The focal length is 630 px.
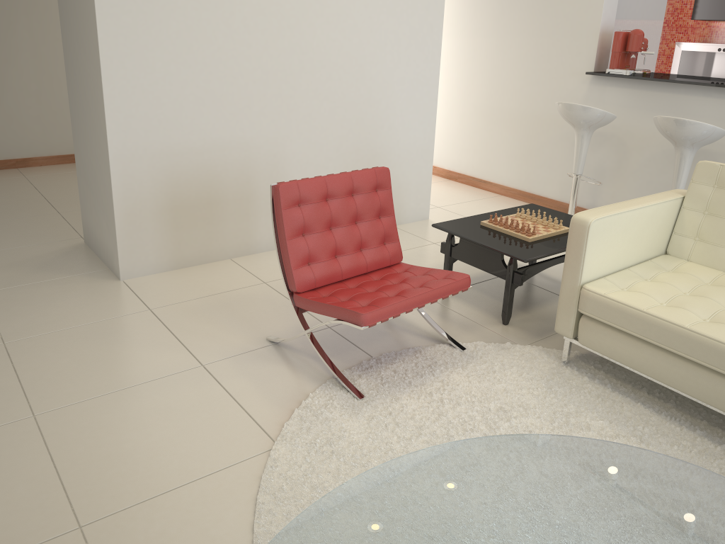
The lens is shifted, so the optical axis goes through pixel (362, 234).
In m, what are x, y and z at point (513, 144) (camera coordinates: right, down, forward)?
(1.40, -0.84, 5.81)

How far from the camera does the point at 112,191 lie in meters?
3.57

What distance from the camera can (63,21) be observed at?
12.6 feet

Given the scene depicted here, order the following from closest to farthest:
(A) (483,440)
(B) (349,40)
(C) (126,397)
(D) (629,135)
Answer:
(A) (483,440) → (C) (126,397) → (B) (349,40) → (D) (629,135)

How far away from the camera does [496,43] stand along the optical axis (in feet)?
19.0

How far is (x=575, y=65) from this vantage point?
5166 mm

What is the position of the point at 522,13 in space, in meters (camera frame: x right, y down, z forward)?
(1.41, -1.95, 5.50)

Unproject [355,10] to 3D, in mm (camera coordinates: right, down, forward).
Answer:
(-45, -1506, 4203)

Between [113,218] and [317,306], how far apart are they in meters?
1.59

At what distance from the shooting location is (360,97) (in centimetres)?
442

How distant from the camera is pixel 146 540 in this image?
190 centimetres

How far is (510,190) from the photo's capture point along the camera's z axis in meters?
5.93

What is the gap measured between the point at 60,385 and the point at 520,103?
4.45 meters

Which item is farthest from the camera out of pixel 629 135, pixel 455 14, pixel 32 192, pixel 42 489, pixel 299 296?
pixel 455 14

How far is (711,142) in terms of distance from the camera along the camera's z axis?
408 centimetres

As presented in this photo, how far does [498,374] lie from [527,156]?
3268 mm

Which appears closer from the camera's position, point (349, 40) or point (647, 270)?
point (647, 270)

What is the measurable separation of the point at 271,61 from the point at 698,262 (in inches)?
105

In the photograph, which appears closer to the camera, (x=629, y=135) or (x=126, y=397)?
(x=126, y=397)

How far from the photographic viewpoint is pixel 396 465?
165 cm

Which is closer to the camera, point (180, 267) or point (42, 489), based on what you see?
point (42, 489)

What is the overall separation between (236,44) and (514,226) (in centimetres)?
197

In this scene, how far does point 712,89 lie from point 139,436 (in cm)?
421
